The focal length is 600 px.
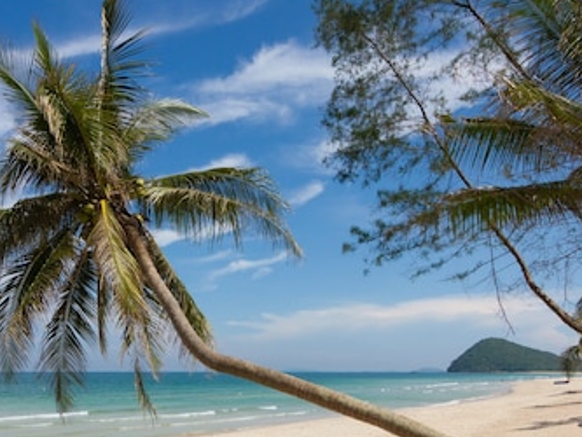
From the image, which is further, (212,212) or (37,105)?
(212,212)

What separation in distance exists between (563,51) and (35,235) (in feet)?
19.2

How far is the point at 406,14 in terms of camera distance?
8521 mm

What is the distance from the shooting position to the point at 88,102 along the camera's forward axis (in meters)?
6.37

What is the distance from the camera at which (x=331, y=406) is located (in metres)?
4.76

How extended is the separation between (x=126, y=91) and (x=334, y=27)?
318cm

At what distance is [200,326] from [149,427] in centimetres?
1677

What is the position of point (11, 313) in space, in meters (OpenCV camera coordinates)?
(-3.49, 1.18, 6.94)

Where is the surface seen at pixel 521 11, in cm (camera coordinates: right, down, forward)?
(208, -190, 605)

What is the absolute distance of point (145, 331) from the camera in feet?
21.4

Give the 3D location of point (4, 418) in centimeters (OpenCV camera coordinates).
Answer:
(-1366, 954, 2616)

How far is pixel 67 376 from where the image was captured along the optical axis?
7603 millimetres

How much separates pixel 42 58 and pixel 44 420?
2393 cm

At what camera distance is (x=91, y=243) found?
607 centimetres

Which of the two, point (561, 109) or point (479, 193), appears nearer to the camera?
point (561, 109)

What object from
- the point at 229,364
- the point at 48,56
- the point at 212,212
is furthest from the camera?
the point at 212,212

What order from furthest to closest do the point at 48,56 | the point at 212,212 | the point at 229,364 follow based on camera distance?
the point at 212,212 > the point at 48,56 > the point at 229,364

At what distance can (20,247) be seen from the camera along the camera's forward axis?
7.07 meters

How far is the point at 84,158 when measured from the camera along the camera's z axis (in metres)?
6.32

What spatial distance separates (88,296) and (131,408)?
29.0 meters

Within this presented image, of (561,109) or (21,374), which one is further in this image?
(21,374)

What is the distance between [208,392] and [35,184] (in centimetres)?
5373

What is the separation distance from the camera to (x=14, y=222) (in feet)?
22.1
